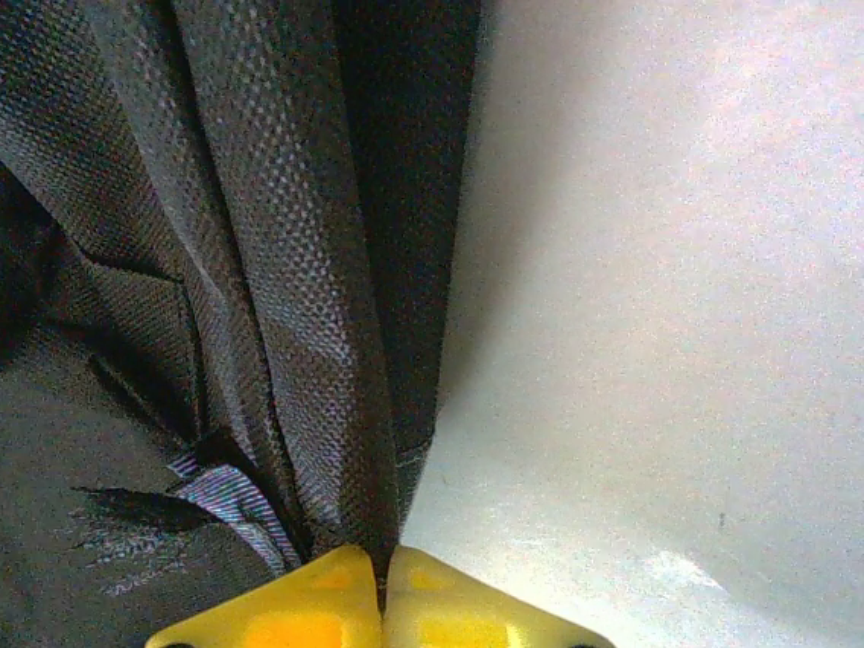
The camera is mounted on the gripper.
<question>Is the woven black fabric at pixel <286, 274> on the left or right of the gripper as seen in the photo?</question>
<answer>Left</answer>
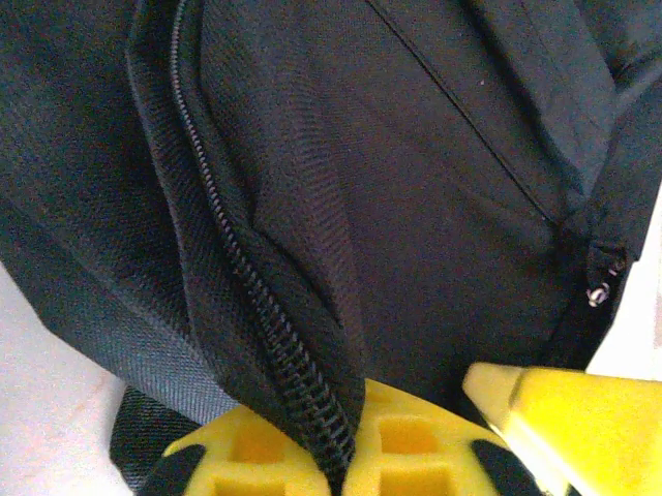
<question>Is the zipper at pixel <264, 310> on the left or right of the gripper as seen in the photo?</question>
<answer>Left</answer>
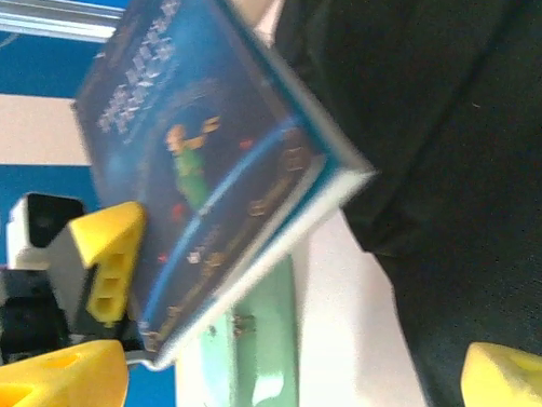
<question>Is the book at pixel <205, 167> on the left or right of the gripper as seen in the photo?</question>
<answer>Left</answer>
